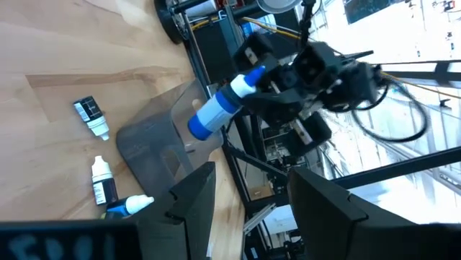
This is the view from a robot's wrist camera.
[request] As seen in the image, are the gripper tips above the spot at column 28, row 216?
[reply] Yes
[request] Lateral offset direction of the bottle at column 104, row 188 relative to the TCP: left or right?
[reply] Left
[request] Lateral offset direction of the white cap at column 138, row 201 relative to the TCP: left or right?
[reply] Left
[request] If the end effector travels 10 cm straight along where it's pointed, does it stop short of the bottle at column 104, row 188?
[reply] No
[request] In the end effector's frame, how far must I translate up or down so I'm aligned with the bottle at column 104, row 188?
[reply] Down: 52 mm
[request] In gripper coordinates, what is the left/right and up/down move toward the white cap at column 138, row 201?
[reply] Left: 89 mm, down: 66 mm
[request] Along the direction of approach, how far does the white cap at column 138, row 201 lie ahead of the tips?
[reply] 66 mm
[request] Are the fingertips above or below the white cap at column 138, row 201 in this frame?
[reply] Above
